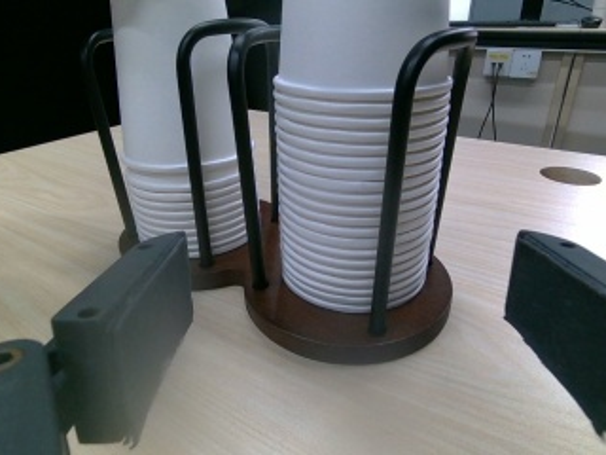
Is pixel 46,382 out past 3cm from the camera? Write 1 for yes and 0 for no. 1
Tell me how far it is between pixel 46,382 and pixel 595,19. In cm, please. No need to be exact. approximately 174cm
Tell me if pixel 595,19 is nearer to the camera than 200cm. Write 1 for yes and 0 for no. 1
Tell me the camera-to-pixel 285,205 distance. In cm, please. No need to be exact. approximately 19cm
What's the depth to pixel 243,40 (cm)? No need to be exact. approximately 17cm
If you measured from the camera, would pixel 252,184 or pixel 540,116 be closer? pixel 252,184
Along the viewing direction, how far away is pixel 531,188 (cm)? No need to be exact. approximately 34cm
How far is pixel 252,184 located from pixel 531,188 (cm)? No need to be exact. approximately 27cm
